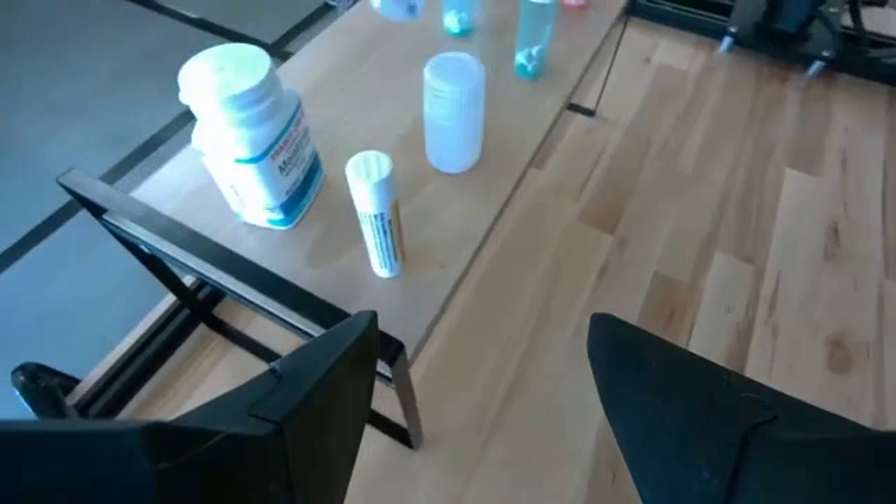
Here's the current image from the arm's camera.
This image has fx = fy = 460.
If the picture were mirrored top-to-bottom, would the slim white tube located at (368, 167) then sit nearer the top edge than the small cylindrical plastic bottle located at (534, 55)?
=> Yes
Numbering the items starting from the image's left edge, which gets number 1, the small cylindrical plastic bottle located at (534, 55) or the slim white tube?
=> The slim white tube
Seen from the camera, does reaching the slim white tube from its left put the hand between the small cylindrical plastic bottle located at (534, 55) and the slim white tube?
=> No
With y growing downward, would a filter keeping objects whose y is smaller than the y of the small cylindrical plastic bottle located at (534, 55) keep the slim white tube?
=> No
